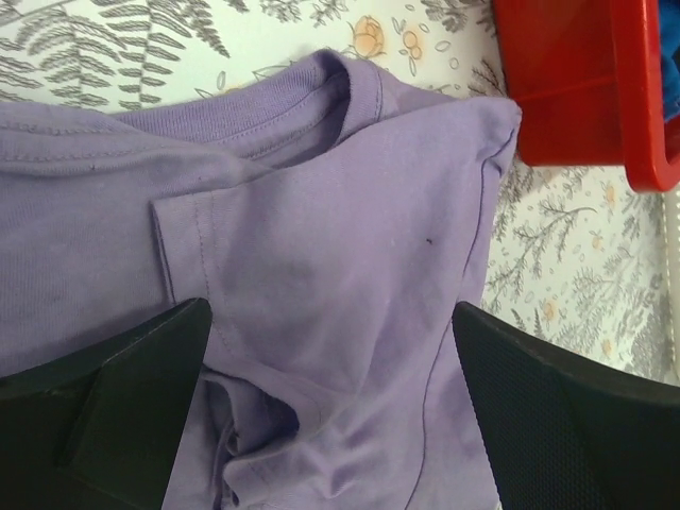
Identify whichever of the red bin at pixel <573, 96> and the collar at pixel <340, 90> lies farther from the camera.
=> Looks like the red bin.
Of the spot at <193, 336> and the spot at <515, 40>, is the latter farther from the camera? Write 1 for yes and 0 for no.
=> 1
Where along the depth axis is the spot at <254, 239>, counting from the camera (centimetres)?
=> Roughly 14.9 centimetres from the viewpoint.
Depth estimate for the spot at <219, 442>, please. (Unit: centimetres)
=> About 15.7 centimetres from the camera.
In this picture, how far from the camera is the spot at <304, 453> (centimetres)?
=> Estimated at 16.9 centimetres.
